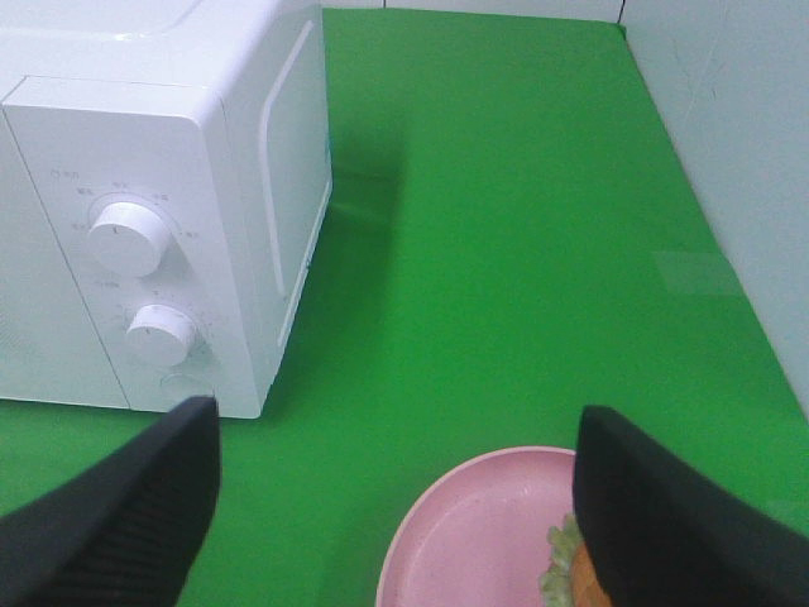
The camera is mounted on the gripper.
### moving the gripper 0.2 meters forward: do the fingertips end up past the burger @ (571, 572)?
Yes

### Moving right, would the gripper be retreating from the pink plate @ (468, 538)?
No

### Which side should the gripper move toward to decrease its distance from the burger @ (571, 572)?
right

